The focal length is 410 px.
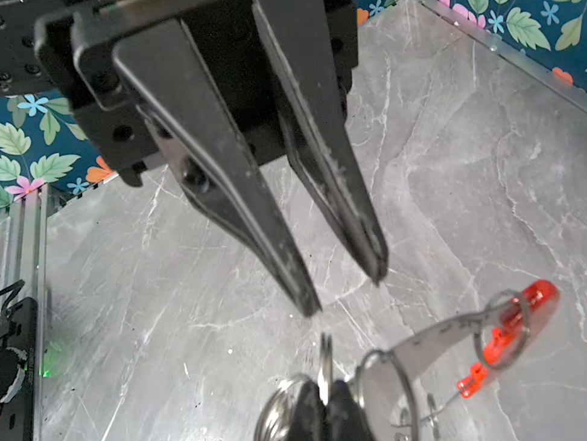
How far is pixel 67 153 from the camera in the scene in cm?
71.5

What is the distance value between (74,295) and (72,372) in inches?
4.00

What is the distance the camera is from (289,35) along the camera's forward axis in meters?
0.107

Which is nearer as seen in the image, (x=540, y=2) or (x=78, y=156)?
(x=540, y=2)

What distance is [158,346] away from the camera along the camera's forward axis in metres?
0.496

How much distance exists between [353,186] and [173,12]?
2.67 inches

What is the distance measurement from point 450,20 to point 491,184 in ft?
1.066

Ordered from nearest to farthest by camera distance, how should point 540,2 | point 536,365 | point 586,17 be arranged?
point 536,365, point 586,17, point 540,2

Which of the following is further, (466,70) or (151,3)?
(466,70)

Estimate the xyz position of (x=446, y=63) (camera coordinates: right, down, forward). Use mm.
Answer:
(225, -217, 558)

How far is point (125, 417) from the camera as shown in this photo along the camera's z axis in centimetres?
46.8

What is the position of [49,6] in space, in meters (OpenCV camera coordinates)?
(-0.103, -0.086, 0.170)

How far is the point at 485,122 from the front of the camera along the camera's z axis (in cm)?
48.6

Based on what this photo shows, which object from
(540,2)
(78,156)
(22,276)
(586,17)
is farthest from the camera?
(78,156)

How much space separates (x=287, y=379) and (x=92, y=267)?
1.100ft

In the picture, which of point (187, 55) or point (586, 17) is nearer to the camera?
point (187, 55)

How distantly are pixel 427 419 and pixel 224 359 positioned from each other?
0.693 feet

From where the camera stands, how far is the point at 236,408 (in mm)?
428

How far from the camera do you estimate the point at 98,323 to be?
0.545 m

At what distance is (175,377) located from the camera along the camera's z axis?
470 mm

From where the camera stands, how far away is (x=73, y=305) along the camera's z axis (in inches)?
22.64

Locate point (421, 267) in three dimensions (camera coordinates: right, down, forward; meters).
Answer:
(0.136, 0.044, 0.427)

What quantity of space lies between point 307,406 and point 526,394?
336 mm
